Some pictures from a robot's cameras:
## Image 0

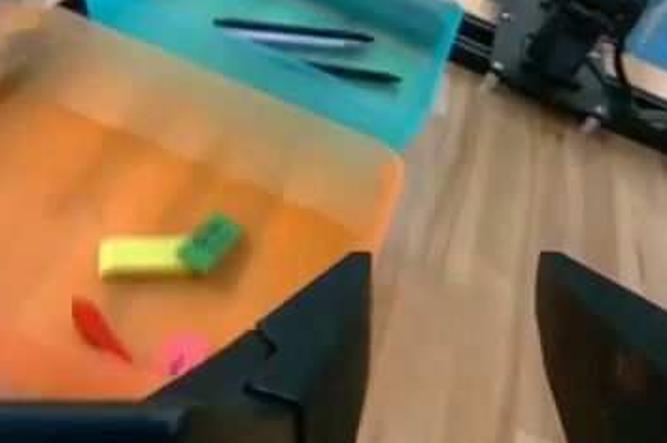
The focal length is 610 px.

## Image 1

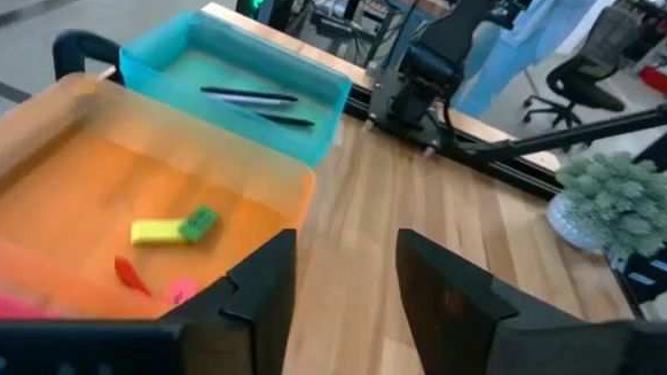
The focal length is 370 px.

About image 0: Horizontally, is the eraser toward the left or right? left
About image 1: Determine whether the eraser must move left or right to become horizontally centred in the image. right
